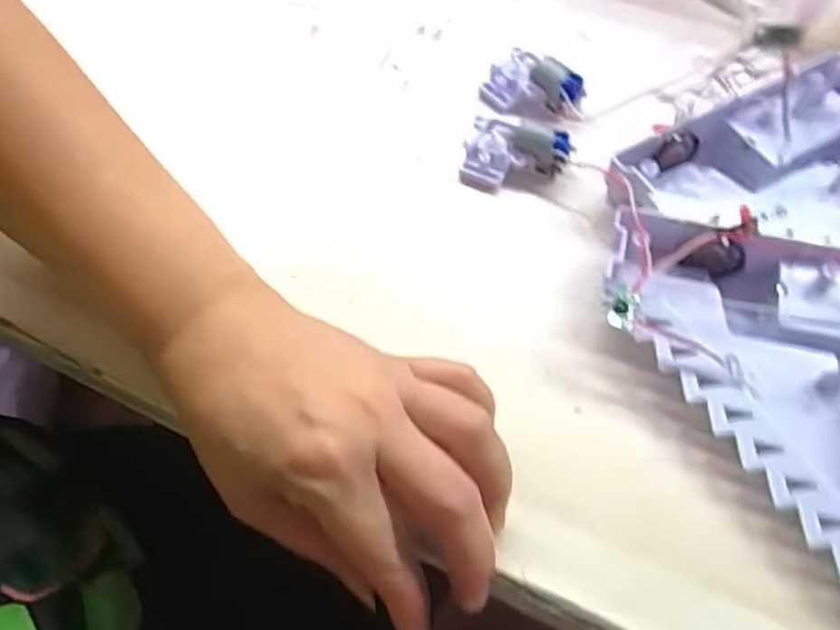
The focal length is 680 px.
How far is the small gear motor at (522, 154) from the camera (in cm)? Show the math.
Endpoints: (463, 154), (571, 154)
Actual span ≈ 5.2 cm
Apparent span = 571 - 463 = 108 px
Depth = focal length · actual span / apparent span = 680 · 5.2 / 108 = 32.7 cm
